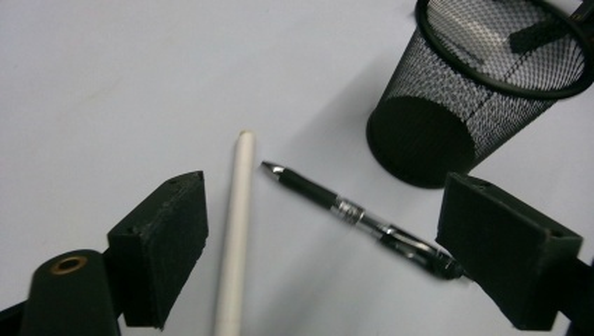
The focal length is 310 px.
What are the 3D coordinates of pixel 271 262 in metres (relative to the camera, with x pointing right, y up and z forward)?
(-0.015, -0.056, 0.179)

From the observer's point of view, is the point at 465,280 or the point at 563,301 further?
the point at 465,280

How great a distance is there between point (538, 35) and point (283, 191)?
173 millimetres

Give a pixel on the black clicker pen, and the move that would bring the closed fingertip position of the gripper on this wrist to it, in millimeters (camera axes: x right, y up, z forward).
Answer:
(357, 216), offset (28, -22, 76)

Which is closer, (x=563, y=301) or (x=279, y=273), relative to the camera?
(x=563, y=301)

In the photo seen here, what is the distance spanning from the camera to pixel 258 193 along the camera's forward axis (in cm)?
19.9

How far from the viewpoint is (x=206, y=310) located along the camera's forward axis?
0.538ft

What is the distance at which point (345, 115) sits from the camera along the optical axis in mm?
240

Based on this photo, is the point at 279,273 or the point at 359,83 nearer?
the point at 279,273

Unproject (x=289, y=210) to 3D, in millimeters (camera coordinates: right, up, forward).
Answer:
(-5, -27, 196)

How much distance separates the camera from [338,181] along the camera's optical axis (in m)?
0.210

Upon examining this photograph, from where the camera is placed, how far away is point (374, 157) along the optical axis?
0.223 m

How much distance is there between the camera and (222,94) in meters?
0.239

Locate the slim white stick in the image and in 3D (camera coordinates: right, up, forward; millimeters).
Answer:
(233, 231), at (-37, -37, 178)

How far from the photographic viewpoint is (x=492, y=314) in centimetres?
17.7

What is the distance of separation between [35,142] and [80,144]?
0.029 meters

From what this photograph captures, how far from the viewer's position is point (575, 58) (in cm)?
15.2

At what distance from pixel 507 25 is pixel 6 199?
31.5 cm

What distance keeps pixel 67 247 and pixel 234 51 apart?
0.190 m
